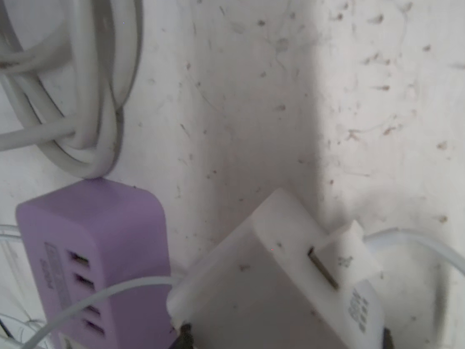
If the photo were rotated 180 degrees, which side of the white charger plug at (286, 329) would the purple power strip at (94, 226) be on, right or left?
a. left
b. right
Answer: b
Should the camera pan left to bring the purple power strip at (94, 226) to the centre of the shot?
a. no
b. yes
Answer: b
